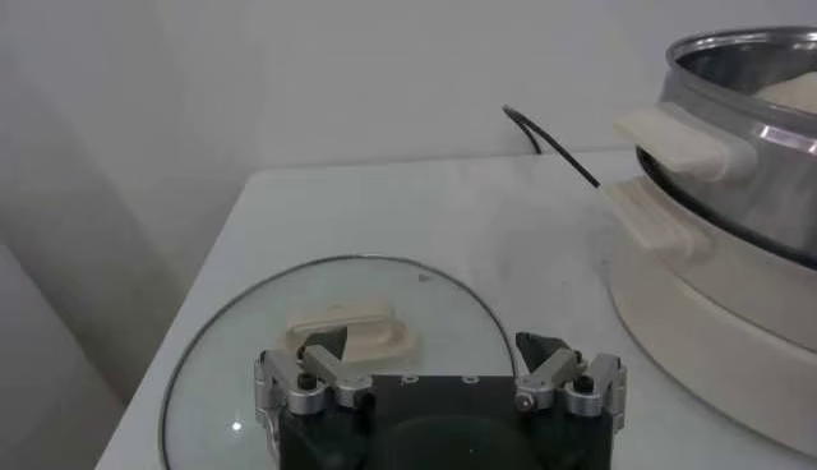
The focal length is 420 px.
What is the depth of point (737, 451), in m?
0.29
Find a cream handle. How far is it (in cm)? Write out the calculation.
Location: (693, 147)
Edge pixels: (627, 114), (745, 175)
Apparent size = √((745 - 627)² + (175 - 114)²) = 133 px
Physical size ≈ 8.2 cm
Depth = focal length × physical size / apparent size = 420 × 8.2 / 133 = 25.9 cm
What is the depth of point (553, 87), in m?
0.61
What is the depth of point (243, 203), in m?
0.56
